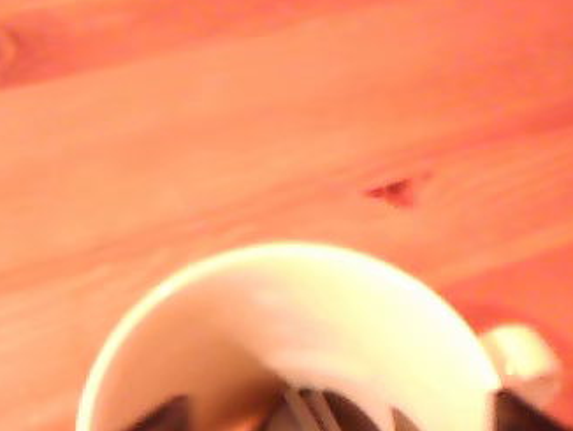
Is point (514, 109) farther from the camera than point (136, 396)? (Y/N) Y
Is point (378, 343) farther from the camera than point (398, 201)? (Y/N) N
Is point (143, 277) farther from the camera than point (271, 37)? (Y/N) N
Compute the depth of point (419, 424) in camera coordinates. Give it in cm. Number only. 17.5
Find the real distance, not the image one, between point (136, 396) and point (419, 424). Give it in cm. Number only. 6.3
